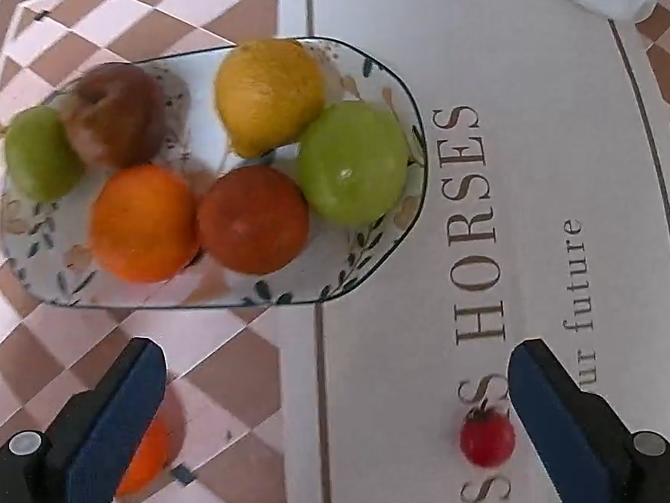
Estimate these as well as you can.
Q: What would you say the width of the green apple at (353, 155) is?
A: 5.3 centimeters
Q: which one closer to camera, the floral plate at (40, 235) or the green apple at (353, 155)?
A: the green apple
